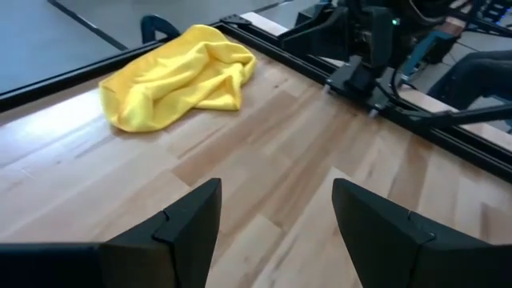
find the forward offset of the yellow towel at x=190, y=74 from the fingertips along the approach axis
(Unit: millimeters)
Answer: Around 378 millimetres.
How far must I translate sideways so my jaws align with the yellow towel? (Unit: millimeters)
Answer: 131 millimetres left.
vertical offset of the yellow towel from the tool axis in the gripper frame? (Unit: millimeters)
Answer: 18 millimetres up.
